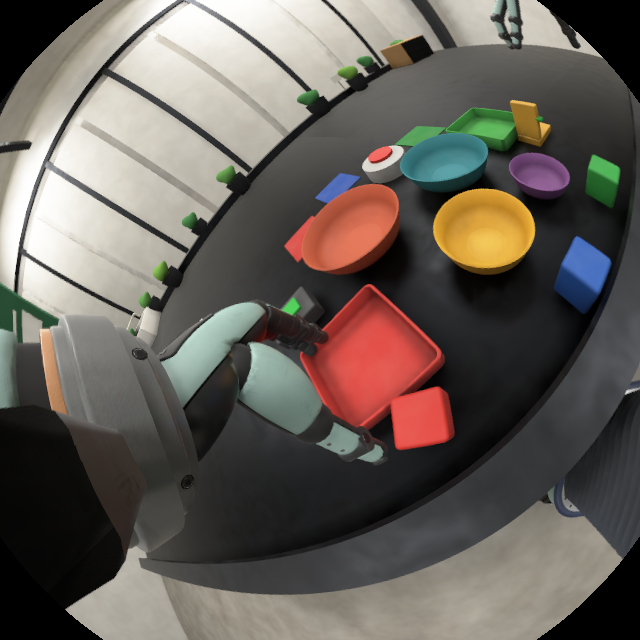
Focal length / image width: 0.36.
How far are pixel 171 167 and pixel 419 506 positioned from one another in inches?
128.90

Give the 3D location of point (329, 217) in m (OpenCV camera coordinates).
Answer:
(0.018, -0.191, 0.406)

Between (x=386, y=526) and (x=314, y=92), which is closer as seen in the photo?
(x=386, y=526)

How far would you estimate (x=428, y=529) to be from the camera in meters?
0.121

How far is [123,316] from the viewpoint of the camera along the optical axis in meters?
2.722

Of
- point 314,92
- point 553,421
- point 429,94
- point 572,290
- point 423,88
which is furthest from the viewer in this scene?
point 314,92

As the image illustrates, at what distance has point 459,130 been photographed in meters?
0.318

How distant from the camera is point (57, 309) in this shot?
202.0 centimetres

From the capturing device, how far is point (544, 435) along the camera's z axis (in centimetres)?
9.9

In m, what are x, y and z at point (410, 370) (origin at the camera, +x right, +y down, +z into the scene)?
(0.101, 0.056, 0.243)

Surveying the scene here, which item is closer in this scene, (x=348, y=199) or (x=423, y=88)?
(x=348, y=199)

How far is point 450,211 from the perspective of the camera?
0.246m

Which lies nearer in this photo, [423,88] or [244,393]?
[244,393]

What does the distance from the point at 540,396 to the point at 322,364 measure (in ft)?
0.907

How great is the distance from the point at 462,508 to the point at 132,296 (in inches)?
152.11

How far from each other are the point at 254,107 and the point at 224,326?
3.315 meters

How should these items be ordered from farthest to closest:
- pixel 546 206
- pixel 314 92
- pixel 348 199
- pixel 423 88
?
pixel 314 92
pixel 423 88
pixel 348 199
pixel 546 206

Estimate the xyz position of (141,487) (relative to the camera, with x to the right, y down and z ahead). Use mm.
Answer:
(-25, 23, 19)

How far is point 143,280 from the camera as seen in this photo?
261.4 cm

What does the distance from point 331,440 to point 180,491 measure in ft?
0.217

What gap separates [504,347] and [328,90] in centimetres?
358.8

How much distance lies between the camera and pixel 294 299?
14.63 inches

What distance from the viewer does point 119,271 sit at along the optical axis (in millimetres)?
2347
